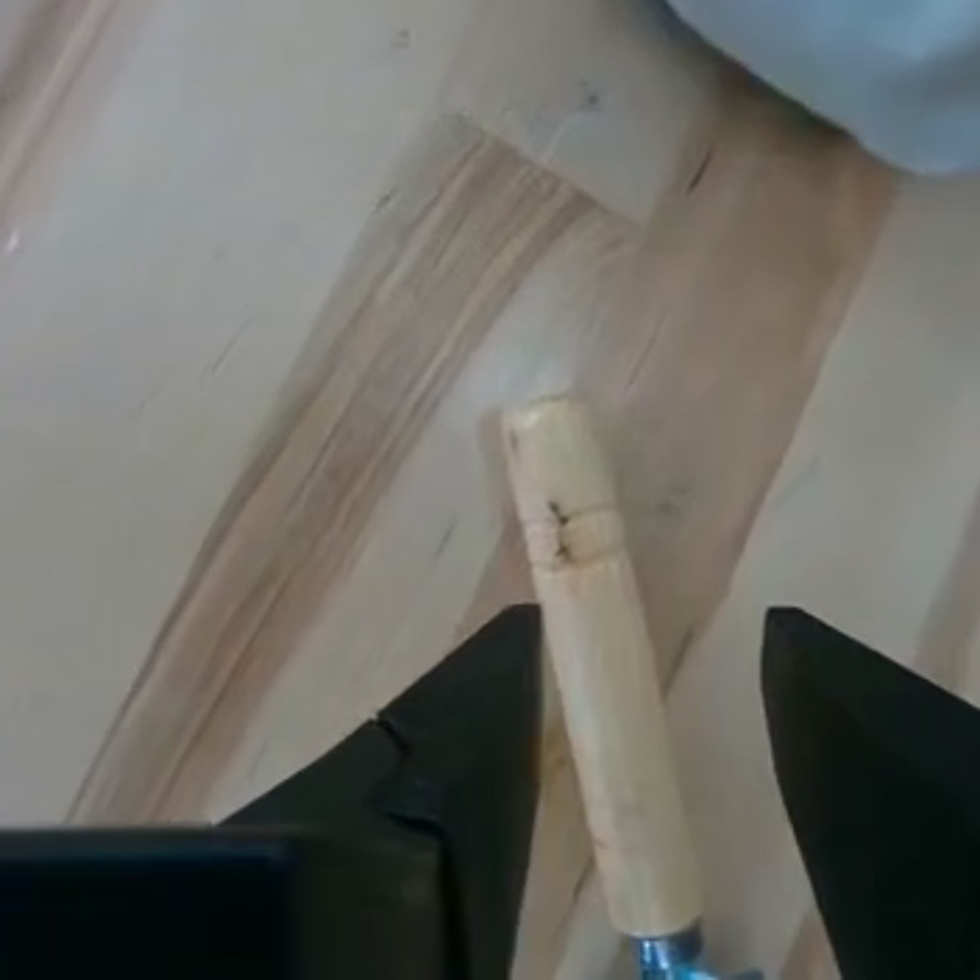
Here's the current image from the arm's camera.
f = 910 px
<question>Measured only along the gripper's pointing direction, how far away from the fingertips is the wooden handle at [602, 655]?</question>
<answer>~36 millimetres</answer>
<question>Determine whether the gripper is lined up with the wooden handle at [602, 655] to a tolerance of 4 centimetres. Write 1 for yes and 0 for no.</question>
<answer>1</answer>
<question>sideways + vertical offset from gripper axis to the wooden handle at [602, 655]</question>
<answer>left 6 millimetres, down 23 millimetres</answer>
